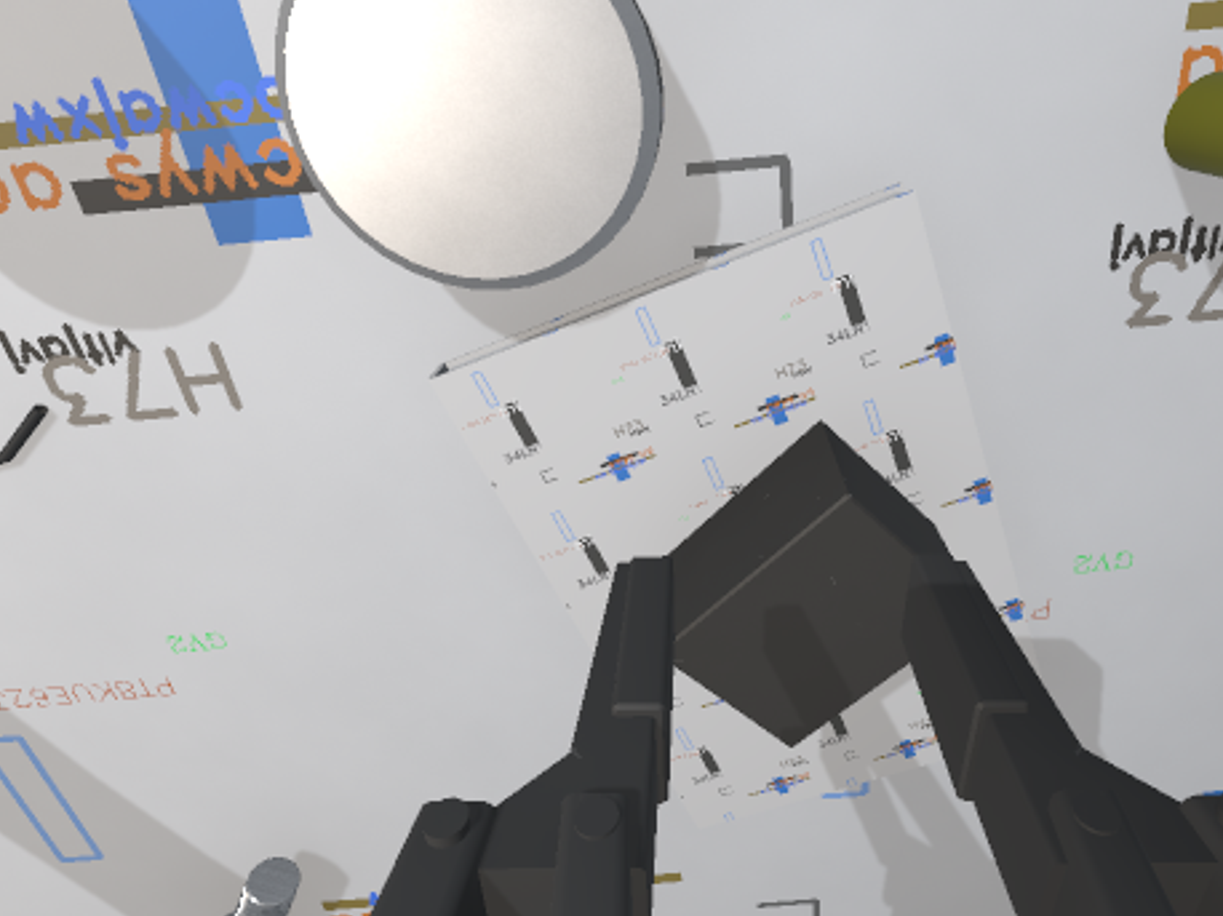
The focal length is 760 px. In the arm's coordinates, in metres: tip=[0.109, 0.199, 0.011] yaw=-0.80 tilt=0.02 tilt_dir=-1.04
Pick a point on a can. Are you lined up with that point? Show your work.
Can: pixel (468, 84)
Spot straight below the gripper: (743, 361)
Gap right in the image ≈ -0.063 m
Gap up in the image ≈ 0.074 m
Image right, in the arm's axes = (cos(yaw), sin(yaw)) = (cos(-0.80), sin(-0.80)) = (0.697, -0.717)
Image up, in the arm's axes = (-sin(yaw), cos(yaw)) = (0.717, 0.697)
Move = gap right · image right + gap up · image up = -0.063 · (0.697, -0.717) + 0.074 · (0.717, 0.697) = (0.009, 0.097) m
Goal = tip + move = (0.109, 0.199) + (0.009, 0.097) = (0.118, 0.296) m
Distance to move = √(0.009² + 0.097²) = 0.097 m
Lined up (within 0.02 m)? 0.097 ≥ 0.02, so no
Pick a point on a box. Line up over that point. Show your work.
Box: pixel (799, 588)
Spot straight below the gripper: (743, 361)
Gap right in the image ≈ 0.013 m
Gap up in the image ≈ -0.047 m
Image right, in the arm's axes = (cos(yaw), sin(yaw)) = (cos(-0.80), sin(-0.80)) = (0.697, -0.717)
Image up, in the arm's axes = (-sin(yaw), cos(yaw)) = (0.717, 0.697)
Move = gap right · image right + gap up · image up = 0.013 · (0.697, -0.717) + (-0.047) · (0.717, 0.697) = (-0.025, -0.042) m
Goal = tip + move = (0.109, 0.199) + (-0.025, -0.042) = (0.084, 0.157) m
Distance to move = √((-0.025)² + (-0.042)²) = 0.049 m
Lined up to begin with (within 0.02 m)? 0.049 ≥ 0.02, so no
